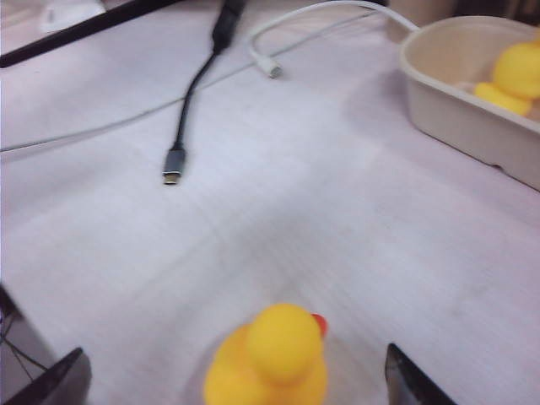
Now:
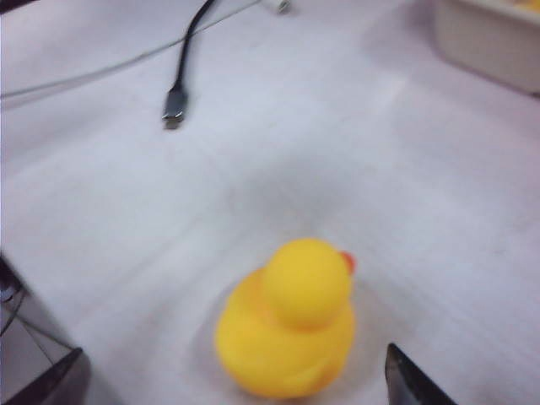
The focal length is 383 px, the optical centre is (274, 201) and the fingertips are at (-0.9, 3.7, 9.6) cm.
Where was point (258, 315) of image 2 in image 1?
[241, 371]
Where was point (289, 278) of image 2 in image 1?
[268, 341]
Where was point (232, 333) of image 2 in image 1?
[218, 387]
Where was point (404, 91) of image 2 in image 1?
[380, 158]
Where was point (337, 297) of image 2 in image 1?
[308, 358]
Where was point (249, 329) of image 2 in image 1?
[233, 383]
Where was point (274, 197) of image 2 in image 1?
[260, 253]
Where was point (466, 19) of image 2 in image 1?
[431, 100]
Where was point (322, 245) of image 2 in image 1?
[299, 309]
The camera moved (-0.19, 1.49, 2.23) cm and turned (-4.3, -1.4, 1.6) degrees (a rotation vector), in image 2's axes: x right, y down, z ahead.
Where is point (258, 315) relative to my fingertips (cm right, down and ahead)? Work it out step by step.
In image 1: (241, 371)
Lens distortion: small
Without the rotation = (241, 371) rotated by (4.3, 1.4, -1.6) degrees = (255, 338)
Shift in y = 338 - 315 = 23 px
Pixels from centre = 338 - 201 = 137 px
Depth = (focal length · move down - pixels from centre · move ahead) / shift = (383 · 1.49 - 137 · 2.23) / 23 = (570.67 - 305.51) / 23 = 265.16 / 23 = 11.5 cm
Right of the camera = (x - centre x) · depth / focal length = (258 - 274) · 11.5 / 383 = -0.5 cm
Down from the camera = (y - centre y) · depth / focal length = (315 - 201) · 11.5 / 383 = 3.4 cm
Offset = (right, down, depth) - fingertips = (-0.5, 3.4, 11.5) - (-0.9, 3.7, 9.6) = (0.4, -0.3, 1.9) cm
Is that point where the fingertips would close? no
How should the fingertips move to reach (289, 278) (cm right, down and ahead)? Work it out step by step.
In image 1: (268, 341)
Lens distortion: small
Without the rotation = (268, 341) rotated by (4.3, 1.4, -1.6) degrees = (281, 309)
Shift in y = 309 - 278 = 31 px
Pixels from centre = 309 - 201 = 108 px
Depth = (focal length · move down - pixels from centre · move ahead) / shift = (383 · 1.49 - 108 · 2.23) / 31 = (570.67 - 240.84) / 31 = 329.83 / 31 = 10.6 cm
Right of the camera = (x - centre x) · depth / focal length = (289 - 274) · 10.6 / 383 = 0.4 cm
Down from the camera = (y - centre y) · depth / focal length = (278 - 201) · 10.6 / 383 = 2.1 cm
Offset = (right, down, depth) - fingertips = (0.4, 2.1, 10.6) - (-0.9, 3.7, 9.6) = (1.3, -1.6, 1.0) cm
Is that point where the fingertips would close? no
